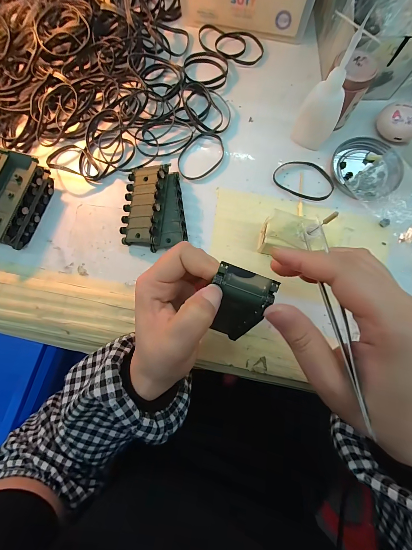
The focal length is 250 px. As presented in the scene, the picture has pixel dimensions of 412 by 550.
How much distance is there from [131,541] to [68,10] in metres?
0.59

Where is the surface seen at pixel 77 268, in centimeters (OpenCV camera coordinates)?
(-14.4, -0.7, 27.7)

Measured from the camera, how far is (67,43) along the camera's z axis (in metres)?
0.31

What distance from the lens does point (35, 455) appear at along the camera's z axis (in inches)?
9.32

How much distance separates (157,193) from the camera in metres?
0.26

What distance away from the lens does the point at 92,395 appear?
18.5cm

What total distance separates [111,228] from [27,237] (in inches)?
3.73

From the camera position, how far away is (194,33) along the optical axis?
13.54 inches

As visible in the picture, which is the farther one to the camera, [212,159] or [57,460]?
[212,159]

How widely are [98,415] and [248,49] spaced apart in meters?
0.47

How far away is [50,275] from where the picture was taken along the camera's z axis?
0.900ft

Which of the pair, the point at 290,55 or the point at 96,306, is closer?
the point at 96,306

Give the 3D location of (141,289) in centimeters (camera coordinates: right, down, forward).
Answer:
(-4.7, 1.1, 18.2)

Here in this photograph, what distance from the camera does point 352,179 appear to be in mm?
293

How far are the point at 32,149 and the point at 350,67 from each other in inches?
14.81

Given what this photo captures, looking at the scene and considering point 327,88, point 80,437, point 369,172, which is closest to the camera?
point 80,437

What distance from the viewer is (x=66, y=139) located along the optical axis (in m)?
0.31

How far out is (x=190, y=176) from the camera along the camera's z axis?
299 millimetres

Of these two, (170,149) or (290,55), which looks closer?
(170,149)

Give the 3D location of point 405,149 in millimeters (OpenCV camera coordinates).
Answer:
(238, -150, 295)

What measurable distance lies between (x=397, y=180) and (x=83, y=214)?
36.7 centimetres

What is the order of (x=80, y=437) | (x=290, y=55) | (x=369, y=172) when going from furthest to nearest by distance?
(x=290, y=55), (x=369, y=172), (x=80, y=437)
